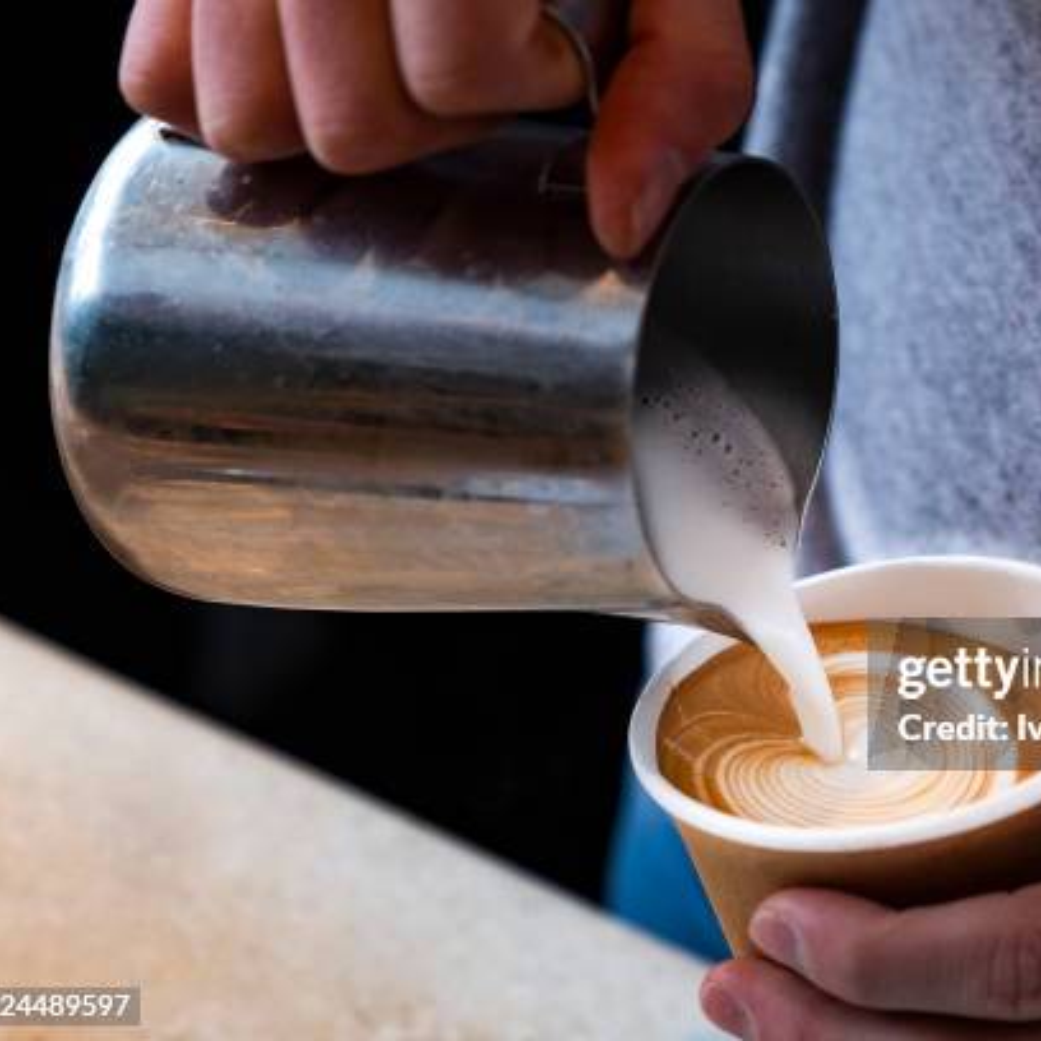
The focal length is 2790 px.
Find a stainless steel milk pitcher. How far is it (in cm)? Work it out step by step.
Location: (412, 368)
Opposite edges: (52, 391), (833, 345)
Apparent span = √((833 - 52)² + (391 - 345)²) = 782 px
Actual span ≈ 12.5 cm
Distance = focal length × actual span / apparent span = 2790 × 12.5 / 782 = 44.6 cm
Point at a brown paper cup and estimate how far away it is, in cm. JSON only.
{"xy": [922, 843], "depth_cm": 44.4}
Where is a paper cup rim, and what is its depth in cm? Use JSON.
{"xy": [891, 827], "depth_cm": 44.7}
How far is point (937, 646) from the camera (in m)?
0.527
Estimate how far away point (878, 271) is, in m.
0.629
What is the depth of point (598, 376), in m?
0.424
